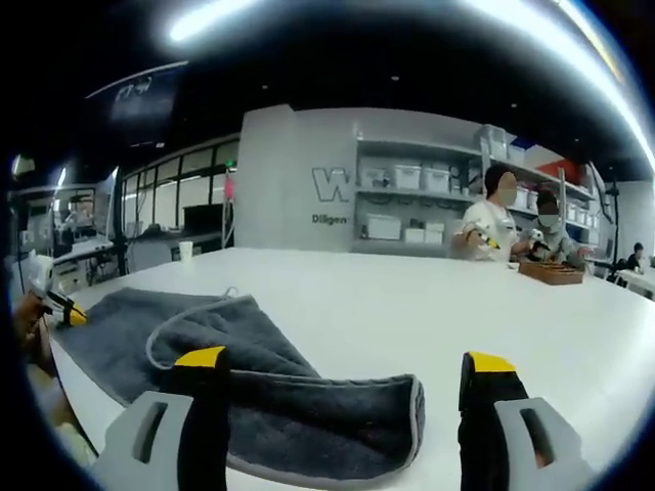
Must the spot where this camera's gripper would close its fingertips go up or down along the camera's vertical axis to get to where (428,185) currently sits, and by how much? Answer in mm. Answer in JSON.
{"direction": "up", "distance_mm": 772}

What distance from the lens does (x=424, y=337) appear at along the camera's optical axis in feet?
1.04

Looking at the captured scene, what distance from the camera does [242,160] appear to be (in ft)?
8.59

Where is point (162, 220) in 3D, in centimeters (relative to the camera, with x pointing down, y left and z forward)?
(-77.2, 391.4, 354.6)

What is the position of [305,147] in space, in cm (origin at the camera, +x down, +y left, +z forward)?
(-146.9, 45.9, 266.8)

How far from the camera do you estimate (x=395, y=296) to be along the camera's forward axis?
1.691ft

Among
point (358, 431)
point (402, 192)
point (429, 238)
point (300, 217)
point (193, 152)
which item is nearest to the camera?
point (358, 431)

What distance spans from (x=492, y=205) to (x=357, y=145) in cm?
149.9

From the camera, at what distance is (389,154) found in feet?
8.24

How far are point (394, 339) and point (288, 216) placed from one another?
270.5 centimetres

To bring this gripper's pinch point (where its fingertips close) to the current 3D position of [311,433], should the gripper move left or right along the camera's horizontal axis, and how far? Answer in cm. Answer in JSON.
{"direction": "left", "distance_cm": 3.5}

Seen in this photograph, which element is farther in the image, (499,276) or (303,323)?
(499,276)

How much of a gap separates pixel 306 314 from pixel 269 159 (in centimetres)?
279.8

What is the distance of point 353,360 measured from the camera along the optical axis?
0.857 feet

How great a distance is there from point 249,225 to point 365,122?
7.074 feet

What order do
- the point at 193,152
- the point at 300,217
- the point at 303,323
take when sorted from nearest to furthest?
the point at 303,323, the point at 300,217, the point at 193,152

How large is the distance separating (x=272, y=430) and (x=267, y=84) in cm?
305.5

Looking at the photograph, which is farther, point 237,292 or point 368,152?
point 368,152

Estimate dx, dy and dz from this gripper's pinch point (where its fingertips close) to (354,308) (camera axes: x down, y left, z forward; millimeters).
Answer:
(55, -21, 310)

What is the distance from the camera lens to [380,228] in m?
2.38

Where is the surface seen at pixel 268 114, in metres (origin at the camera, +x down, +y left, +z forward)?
(-2.040, 1.017, 2.511)

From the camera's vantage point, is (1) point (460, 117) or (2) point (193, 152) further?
(2) point (193, 152)

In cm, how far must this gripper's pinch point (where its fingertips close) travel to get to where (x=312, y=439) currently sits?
9.6

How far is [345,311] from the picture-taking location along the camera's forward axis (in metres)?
0.42

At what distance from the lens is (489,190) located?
3.776 ft

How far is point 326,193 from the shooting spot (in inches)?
108.46

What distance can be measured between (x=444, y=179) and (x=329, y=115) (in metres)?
1.82
